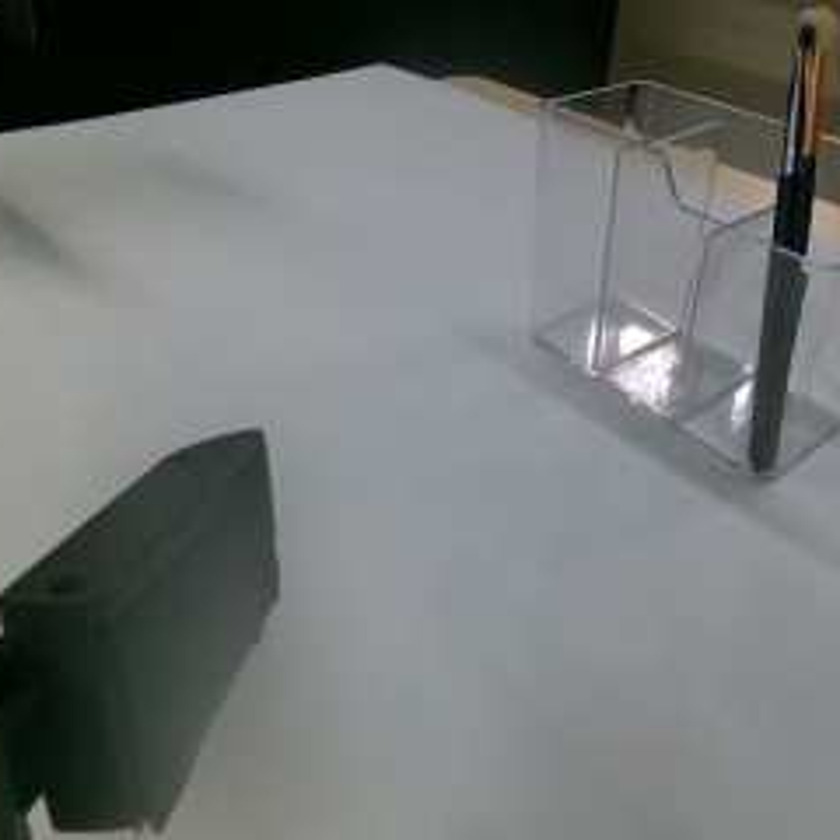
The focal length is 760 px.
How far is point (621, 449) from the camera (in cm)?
28.1
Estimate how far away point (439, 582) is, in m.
0.23
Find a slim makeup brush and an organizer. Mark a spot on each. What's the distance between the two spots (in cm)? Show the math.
Slim makeup brush: pixel (817, 36), depth ≈ 25.1 cm
Organizer: pixel (659, 253), depth ≈ 25.9 cm
Offset across the image ≈ 8.7 cm
Depth offset = 25.9 - 25.1 = 0.8 cm
Straight-line distance = √(offset across the image² + depth offset²) = √(8.7² + 0.8²) = 8.7 cm
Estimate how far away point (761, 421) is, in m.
0.26
